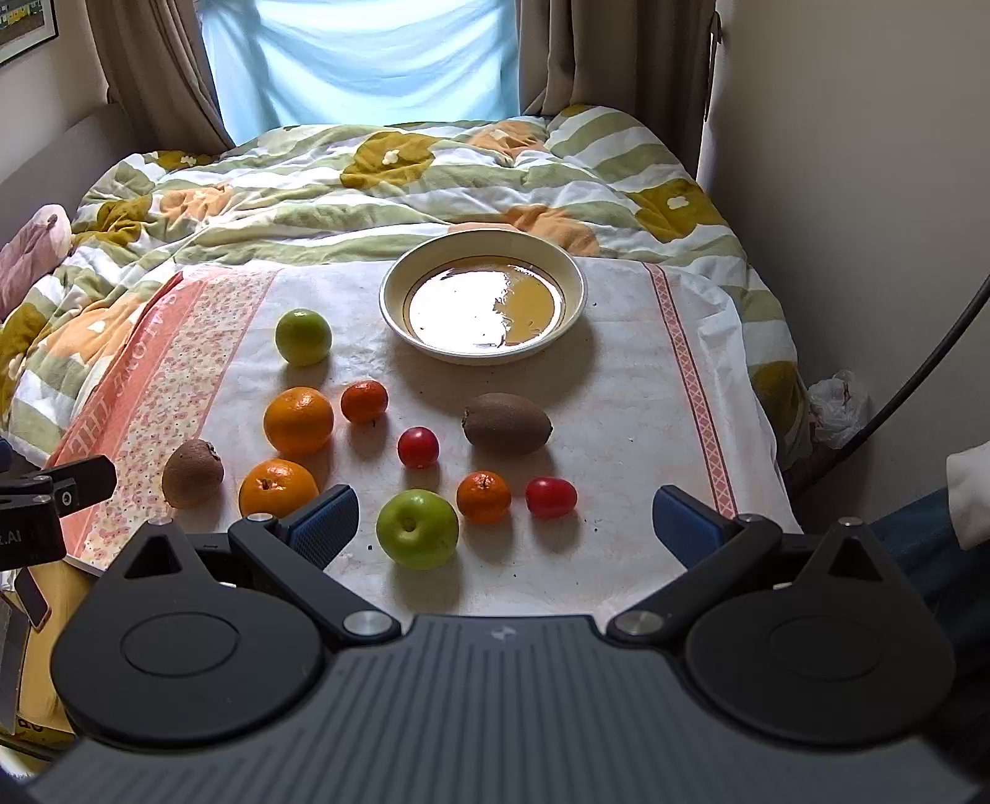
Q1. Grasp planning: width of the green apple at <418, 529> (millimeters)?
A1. 53 mm.

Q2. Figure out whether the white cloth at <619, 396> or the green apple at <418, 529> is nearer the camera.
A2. The green apple.

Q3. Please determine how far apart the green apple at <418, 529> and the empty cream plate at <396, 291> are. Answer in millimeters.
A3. 263 mm.

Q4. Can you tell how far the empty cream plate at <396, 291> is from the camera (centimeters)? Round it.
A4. 45 cm.

